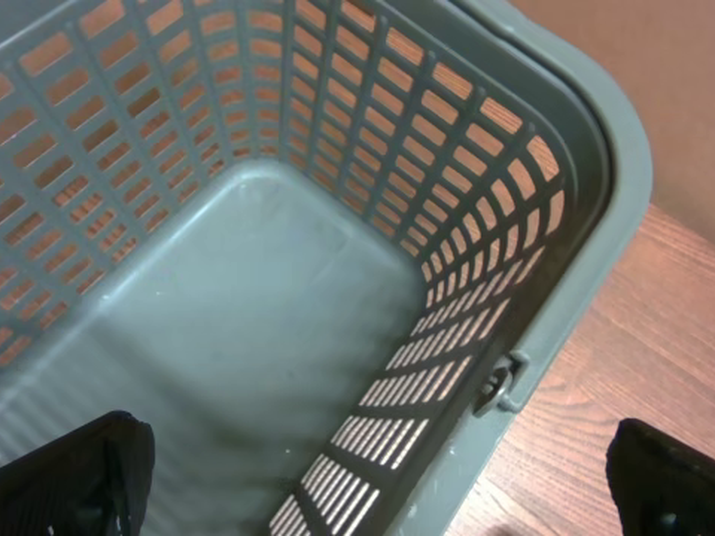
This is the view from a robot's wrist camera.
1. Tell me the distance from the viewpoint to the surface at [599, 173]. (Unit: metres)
0.218 metres
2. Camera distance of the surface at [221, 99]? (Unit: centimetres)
40.4 centimetres
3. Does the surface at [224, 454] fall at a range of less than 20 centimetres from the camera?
No
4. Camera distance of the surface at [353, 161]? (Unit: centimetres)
40.8 centimetres
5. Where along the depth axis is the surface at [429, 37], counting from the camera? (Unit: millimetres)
257 millimetres
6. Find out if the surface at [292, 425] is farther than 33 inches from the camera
No
